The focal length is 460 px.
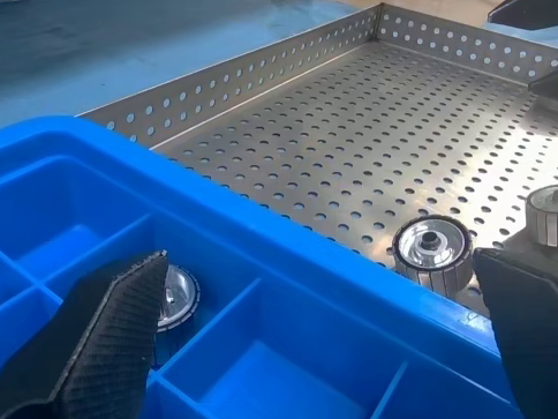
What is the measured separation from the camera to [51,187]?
0.20m

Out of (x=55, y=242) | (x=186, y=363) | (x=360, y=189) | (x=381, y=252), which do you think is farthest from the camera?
(x=360, y=189)

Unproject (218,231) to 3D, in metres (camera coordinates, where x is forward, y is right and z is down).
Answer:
(0.169, -0.023, 0.008)

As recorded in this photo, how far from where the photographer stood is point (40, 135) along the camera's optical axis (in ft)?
0.63

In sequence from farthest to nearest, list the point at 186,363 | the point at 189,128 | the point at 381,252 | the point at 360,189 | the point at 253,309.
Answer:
the point at 189,128 → the point at 360,189 → the point at 381,252 → the point at 253,309 → the point at 186,363

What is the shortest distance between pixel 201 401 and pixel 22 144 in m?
0.13

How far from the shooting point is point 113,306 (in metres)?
0.07

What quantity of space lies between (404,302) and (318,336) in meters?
0.04

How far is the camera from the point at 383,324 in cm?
14.2

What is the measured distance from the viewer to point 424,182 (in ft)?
1.00

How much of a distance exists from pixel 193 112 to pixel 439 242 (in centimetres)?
20.3

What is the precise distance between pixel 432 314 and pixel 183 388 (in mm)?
83

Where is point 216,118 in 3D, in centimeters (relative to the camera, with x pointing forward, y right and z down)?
(35.4, -4.9, -7.1)

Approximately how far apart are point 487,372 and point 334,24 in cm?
40.1

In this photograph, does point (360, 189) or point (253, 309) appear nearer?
point (253, 309)

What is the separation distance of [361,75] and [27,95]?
11.81 inches

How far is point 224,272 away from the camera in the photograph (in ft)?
0.57

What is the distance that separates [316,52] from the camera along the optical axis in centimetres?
44.6

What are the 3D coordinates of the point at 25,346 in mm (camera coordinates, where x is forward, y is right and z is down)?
(63, -37, 20)

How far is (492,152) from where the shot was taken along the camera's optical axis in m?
0.35

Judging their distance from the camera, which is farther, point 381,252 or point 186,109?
point 186,109

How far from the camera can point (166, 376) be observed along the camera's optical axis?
134 millimetres

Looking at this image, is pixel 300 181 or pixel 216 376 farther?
pixel 300 181
